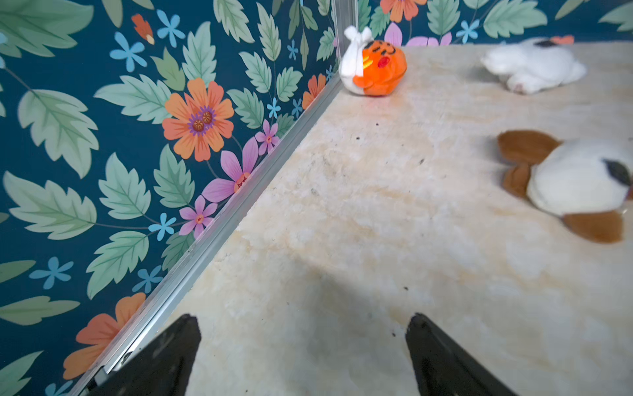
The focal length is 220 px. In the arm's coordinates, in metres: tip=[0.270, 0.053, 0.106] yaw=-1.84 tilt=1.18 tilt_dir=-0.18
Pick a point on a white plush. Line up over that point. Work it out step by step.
White plush: at (530, 68)
Going straight down, the gripper lands at: (336, 356)
Gap right in the image: about 0.257 m
Gap up in the image: about 0.252 m
Image right, in the arm's axes = (cos(yaw), sin(yaw)) = (cos(-1.84), sin(-1.84)) = (-0.266, -0.964)
Image up, in the arm's axes = (-sin(yaw), cos(yaw)) = (0.964, -0.266)
Move = gap right * image right + gap up * image up = 0.257 * (-0.266, -0.964) + 0.252 * (0.964, -0.266) = (0.175, -0.315) m
Target = tip + move = (0.270, 0.053) + (0.175, -0.315) = (0.445, -0.262) m
Distance to move = sqrt(0.175^2 + (-0.315)^2) = 0.360 m
Lined up to begin with (within 0.02 m)? 0.360 >= 0.02, so no
